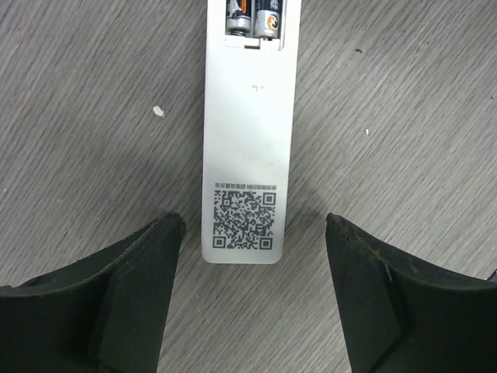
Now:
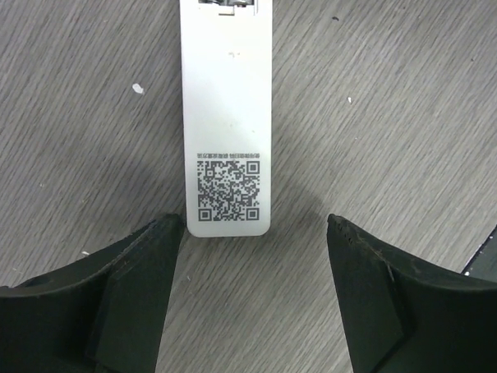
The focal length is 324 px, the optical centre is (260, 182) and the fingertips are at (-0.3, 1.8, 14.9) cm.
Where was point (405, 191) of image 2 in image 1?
[415, 223]
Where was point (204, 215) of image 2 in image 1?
[219, 242]
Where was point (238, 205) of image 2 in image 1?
[252, 235]
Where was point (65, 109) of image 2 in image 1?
[85, 128]
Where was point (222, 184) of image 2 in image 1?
[238, 213]
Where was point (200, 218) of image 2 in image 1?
[214, 245]
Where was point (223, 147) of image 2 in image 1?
[241, 178]
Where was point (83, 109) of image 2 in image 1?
[103, 129]
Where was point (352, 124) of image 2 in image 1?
[367, 156]
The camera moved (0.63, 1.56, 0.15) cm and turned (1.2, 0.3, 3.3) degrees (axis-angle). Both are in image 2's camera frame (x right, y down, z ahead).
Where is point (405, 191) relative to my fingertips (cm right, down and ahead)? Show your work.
In image 1: (415, 223)
Lens distortion: small
With the camera's turn undone = (415, 223) rotated by (-1.2, -0.3, -3.3) degrees = (416, 221)
Disparity in y = 221 − 191 = 30 px
Pixels from centre = 221 − 182 = 39 px
Depth = (focal length × move down − pixels from centre × move ahead) / disparity = (324 × 1.56 − 39 × 0.15) / 30 = (505.44 − 5.85) / 30 = 499.59 / 30 = 16.7 cm
Right of the camera = (x − centre x) × depth / focal length = (405 − 260) × 16.7 / 324 = 7.5 cm
Down from the camera = (y − centre y) × depth / focal length = (191 − 182) × 16.7 / 324 = 0.5 cm
From the fingertips = (right, down, depth) − fingertips = (7.5, 0.5, 16.7) − (-0.3, 1.8, 14.9) = (7.8, -1.3, 1.8) cm
Between the fingers? no
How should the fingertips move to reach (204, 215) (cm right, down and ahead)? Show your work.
In image 1: (219, 242)
Lens distortion: small
With the camera's turn undone = (219, 242) rotated by (-1.2, -0.3, -3.3) degrees = (221, 251)
Disparity in y = 251 − 215 = 36 px
Pixels from centre = 251 − 182 = 69 px
Depth = (focal length × move down − pixels from centre × move ahead) / disparity = (324 × 1.56 − 69 × 0.15) / 36 = (505.44 − 10.35) / 36 = 495.09 / 36 = 13.8 cm
Right of the camera = (x − centre x) × depth / focal length = (204 − 260) × 13.8 / 324 = -2.4 cm
Down from the camera = (y − centre y) × depth / focal length = (215 − 182) × 13.8 / 324 = 1.4 cm
From the fingertips = (right, down, depth) − fingertips = (-2.4, 1.4, 13.8) − (-0.3, 1.8, 14.9) = (-2.1, -0.4, -1.1) cm
Between the fingers? maybe
